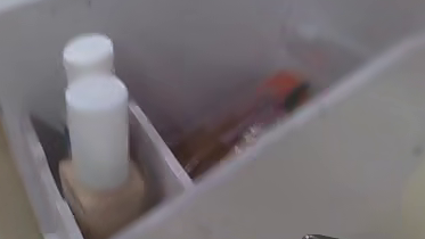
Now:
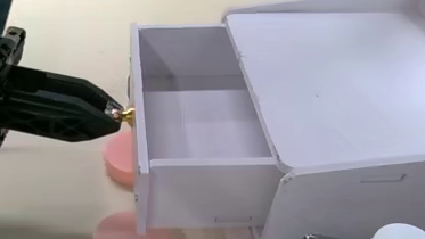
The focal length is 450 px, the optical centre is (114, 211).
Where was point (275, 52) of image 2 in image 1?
out of view
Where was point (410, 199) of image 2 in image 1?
[107, 24]
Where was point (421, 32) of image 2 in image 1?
out of view
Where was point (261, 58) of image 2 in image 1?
out of view
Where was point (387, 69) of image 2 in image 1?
out of view
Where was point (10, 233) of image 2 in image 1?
out of view
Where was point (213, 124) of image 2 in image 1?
out of view
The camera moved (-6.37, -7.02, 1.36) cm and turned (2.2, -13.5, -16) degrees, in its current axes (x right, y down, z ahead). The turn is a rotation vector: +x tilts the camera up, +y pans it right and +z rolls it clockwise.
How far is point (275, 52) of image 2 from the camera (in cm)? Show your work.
In image 1: out of view, so can't triangulate
Depth ~ 26.8 cm
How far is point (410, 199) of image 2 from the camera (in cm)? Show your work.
In image 1: (107, 24)
Lens distortion: small
With the camera's turn undone = (107, 24) rotated by (-2.2, 13.5, 16) degrees = (264, 58)
Disparity in x = 264 - 410 = -146 px
Pixels from centre = 264 - 114 = 150 px
Depth = (focal length * move right - pixels from centre * move ahead) / disparity = (450 * (-6.37) - 150 * 1.36) / (-146) = (-2866.5 - 204) / (-146) = -3070.5 / (-146) = 21.0 cm
